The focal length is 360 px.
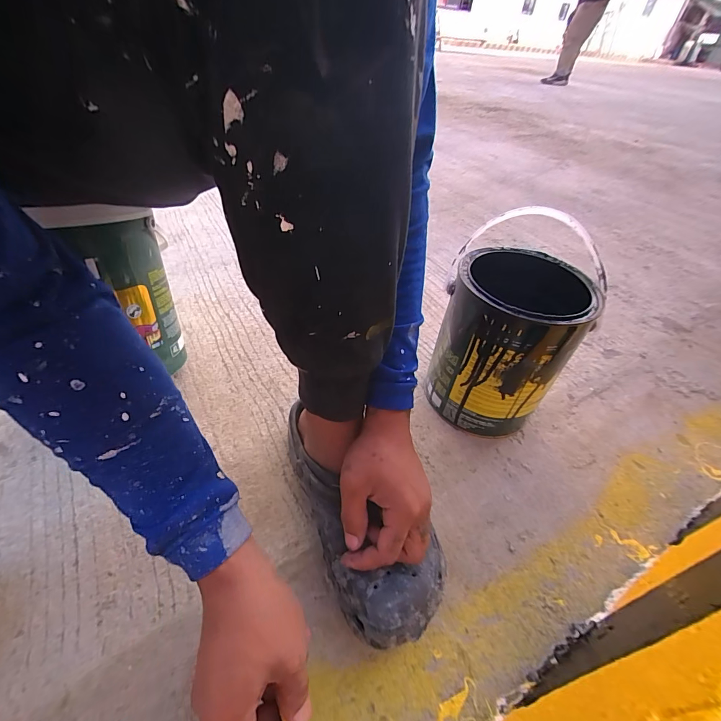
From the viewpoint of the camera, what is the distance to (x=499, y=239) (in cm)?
100.6

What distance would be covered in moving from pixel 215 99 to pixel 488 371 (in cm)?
36.4

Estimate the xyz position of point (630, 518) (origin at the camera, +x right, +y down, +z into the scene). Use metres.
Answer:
(0.335, 0.196, 0.442)

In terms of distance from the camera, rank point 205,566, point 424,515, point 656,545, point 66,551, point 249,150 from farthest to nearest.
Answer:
point 656,545
point 66,551
point 424,515
point 205,566
point 249,150

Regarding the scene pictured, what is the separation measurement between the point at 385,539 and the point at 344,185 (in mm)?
273

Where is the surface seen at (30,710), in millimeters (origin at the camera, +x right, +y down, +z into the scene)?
(-258, 273, 278)

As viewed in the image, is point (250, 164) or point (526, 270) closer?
point (250, 164)

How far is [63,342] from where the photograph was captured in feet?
0.805

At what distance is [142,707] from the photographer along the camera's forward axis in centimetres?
28.7

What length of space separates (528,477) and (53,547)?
0.544m

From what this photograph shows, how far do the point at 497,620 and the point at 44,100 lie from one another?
1.836 ft

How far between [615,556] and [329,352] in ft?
1.387

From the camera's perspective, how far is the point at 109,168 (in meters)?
0.285

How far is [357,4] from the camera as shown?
129 millimetres

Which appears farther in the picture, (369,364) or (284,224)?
(369,364)

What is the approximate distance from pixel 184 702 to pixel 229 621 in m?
0.143

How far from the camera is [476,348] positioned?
0.413 meters

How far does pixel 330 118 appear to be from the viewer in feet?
0.517

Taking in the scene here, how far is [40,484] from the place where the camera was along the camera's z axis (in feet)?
1.326

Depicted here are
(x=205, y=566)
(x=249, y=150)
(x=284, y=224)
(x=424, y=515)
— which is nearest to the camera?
(x=249, y=150)

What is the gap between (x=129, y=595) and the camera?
0.336 m

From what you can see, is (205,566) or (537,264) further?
(537,264)

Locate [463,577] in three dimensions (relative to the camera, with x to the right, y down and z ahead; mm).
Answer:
(111, 232, 381)
